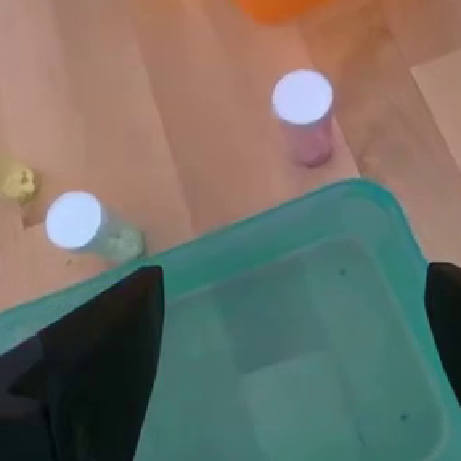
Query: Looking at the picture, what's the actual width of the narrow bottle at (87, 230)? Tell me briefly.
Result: In reality, the narrow bottle at (87, 230) is 0.023 metres wide.
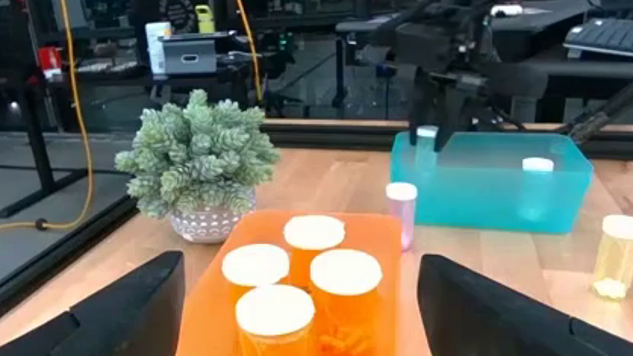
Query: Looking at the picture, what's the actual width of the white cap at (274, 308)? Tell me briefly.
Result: In reality, the white cap at (274, 308) is 0.045 metres wide.
